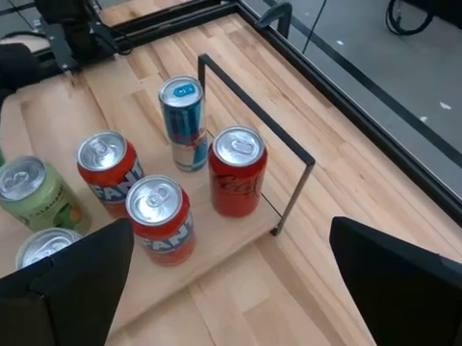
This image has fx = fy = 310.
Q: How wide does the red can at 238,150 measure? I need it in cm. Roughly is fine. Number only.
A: 6
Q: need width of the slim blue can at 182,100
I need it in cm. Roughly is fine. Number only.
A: 5
